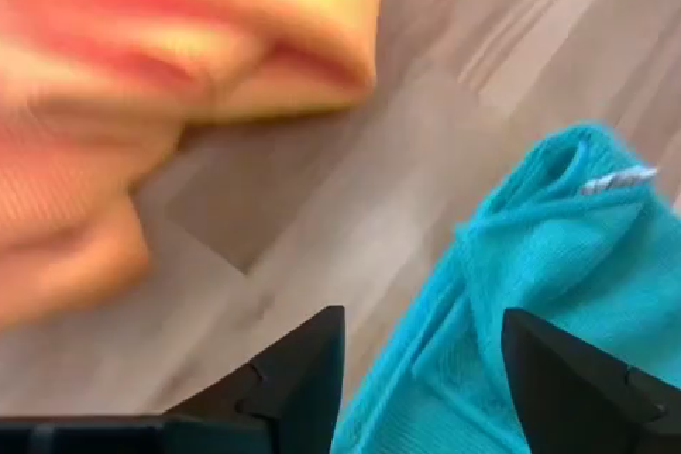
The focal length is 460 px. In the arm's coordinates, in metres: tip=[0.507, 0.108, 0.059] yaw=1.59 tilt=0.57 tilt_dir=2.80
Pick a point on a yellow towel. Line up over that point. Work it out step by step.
Yellow towel: pixel (82, 72)
Spot straight below the gripper: (379, 332)
Offset right in the picture ≈ -0.090 m
Offset up in the picture ≈ 0.068 m
Picture right, in the arm's axes = (cos(yaw), sin(yaw)) = (cos(1.59), sin(1.59)) = (-0.019, 1.000)
Picture up, in the arm's axes = (-sin(yaw), cos(yaw)) = (-1.000, -0.019)
Move = offset right × picture right + offset up × picture up = -0.090 × (-0.019, 1.000) + 0.068 × (-1.000, -0.019) = (-0.066, -0.091) m
New position = tip + move = (0.507, 0.108) + (-0.066, -0.091) = (0.441, 0.017) m
Length of the move = √((-0.066)² + (-0.091)²) = 0.112 m
Lined up before moving (within 0.02 m)? 0.112 ≥ 0.02, so no
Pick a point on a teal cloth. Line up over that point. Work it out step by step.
Teal cloth: pixel (592, 260)
Spot straight below the gripper: (379, 332)
Offset right in the picture ≈ 0.088 m
Offset up in the picture ≈ 0.028 m
Picture right, in the arm's axes = (cos(yaw), sin(yaw)) = (cos(1.59), sin(1.59)) = (-0.019, 1.000)
Picture up, in the arm's axes = (-sin(yaw), cos(yaw)) = (-1.000, -0.019)
Move = offset right × picture right + offset up × picture up = 0.088 × (-0.019, 1.000) + 0.028 × (-1.000, -0.019) = (-0.030, 0.087) m
New position = tip + move = (0.507, 0.108) + (-0.030, 0.087) = (0.477, 0.195) m
Length of the move = √((-0.030)² + 0.087²) = 0.092 m
Lined up before moving (within 0.02 m)? 0.092 ≥ 0.02, so no
